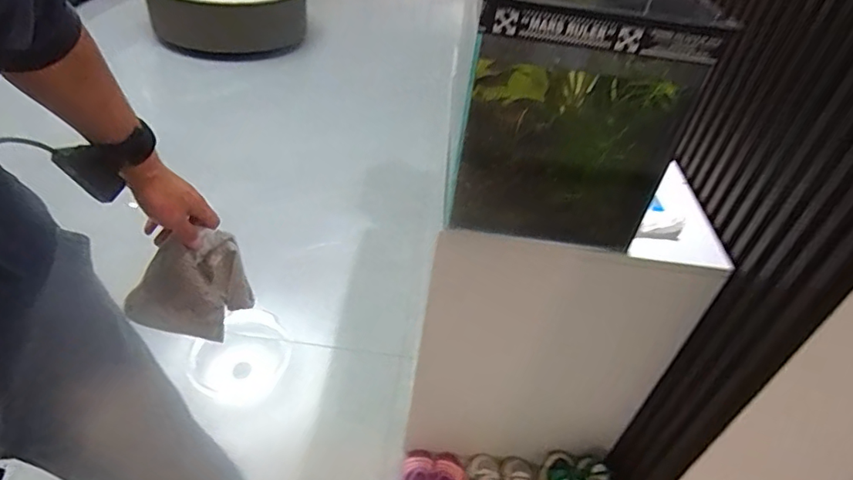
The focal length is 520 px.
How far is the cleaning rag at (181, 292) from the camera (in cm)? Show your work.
Endpoints: (124, 300), (255, 300)
Physical size ≈ 18.3 cm
Apparent size = 255 - 124 = 131 px
Distance from the camera = focal length * physical size / apparent size = 520 * 18.3 / 131 = 72.6 cm
